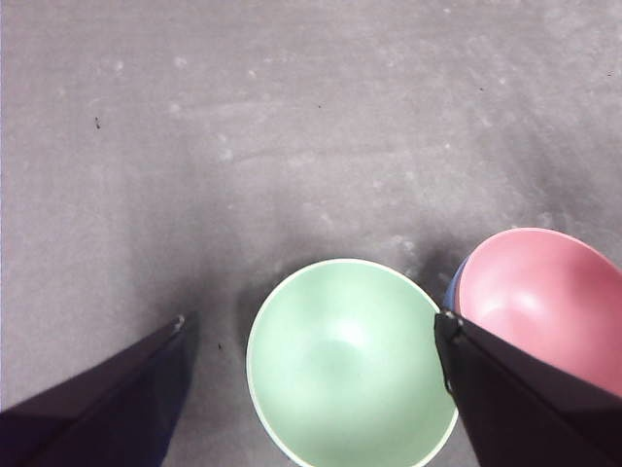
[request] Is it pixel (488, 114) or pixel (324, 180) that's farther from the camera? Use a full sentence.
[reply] Measured from the camera, the farther of pixel (488, 114) and pixel (324, 180) is pixel (488, 114).
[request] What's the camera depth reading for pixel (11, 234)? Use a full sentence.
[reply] In camera coordinates, pixel (11, 234) has a depth of 38.0 centimeters.
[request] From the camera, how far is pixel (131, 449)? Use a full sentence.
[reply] The photo places pixel (131, 449) at a depth of 9.2 centimeters.
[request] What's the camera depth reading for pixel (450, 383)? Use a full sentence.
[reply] The distance from the camera to pixel (450, 383) comes out to 12.0 centimeters.
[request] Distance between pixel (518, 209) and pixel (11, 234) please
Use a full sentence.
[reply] From pixel (518, 209) to pixel (11, 234) it is 50.0 centimeters.
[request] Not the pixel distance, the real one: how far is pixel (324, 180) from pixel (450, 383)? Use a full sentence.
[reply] Pixel (450, 383) lies at a distance from pixel (324, 180) of about 36.2 centimeters.
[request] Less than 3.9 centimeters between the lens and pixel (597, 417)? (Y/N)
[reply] N
